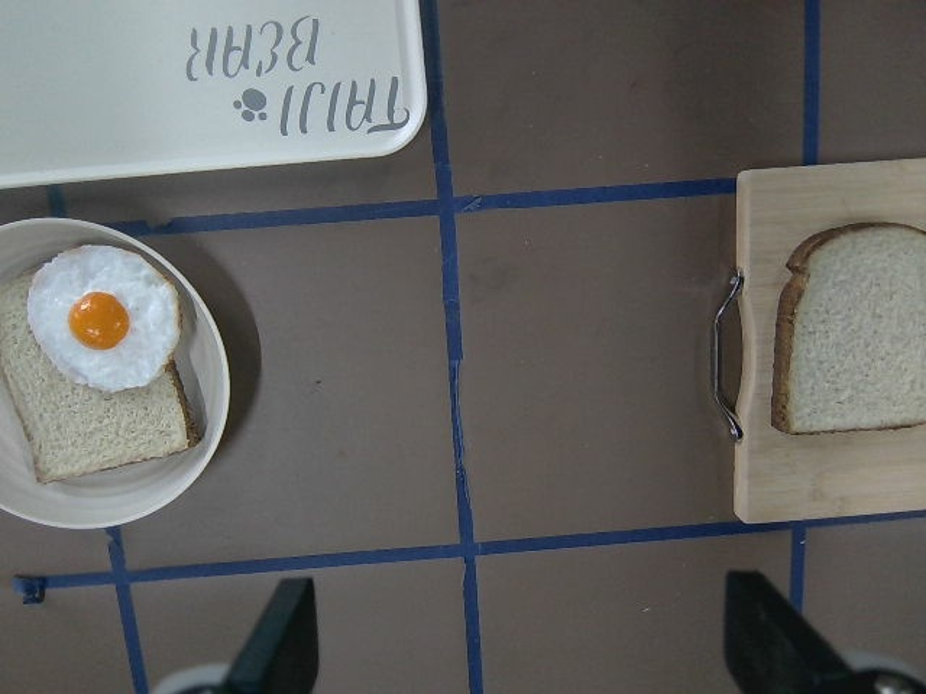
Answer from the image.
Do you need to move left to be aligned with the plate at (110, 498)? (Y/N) Y.
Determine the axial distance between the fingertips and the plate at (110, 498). ~10.8 inches.
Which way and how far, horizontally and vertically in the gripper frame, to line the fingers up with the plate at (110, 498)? 9.7 inches to the left / 2.9 inches down.
